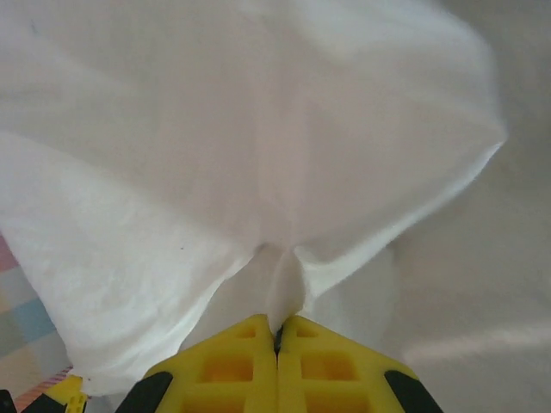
Estimate depth: pixel (305, 144). Tell me briefly. About 0.214 m.
Which of pixel (508, 172) and pixel (249, 33) is at the front, depth-wise? Answer in a sentence. I'd say pixel (508, 172).
How far back from the lens is pixel (207, 308)? Tell me briefly. Depth: 0.337 m.
How far does the camera sit from pixel (534, 230)? Answer in a sentence. I'd say 0.154 m.
Estimate the distance between the camera and pixel (341, 247). Tell me briefly. Depth: 0.215 m.
How far apart, point to point, are pixel (249, 33) and pixel (207, 308)? Tell me briefly. Somewhere around 0.250 m.
Quick one: depth of pixel (325, 243)? Tell me briefly. Around 0.222 m.
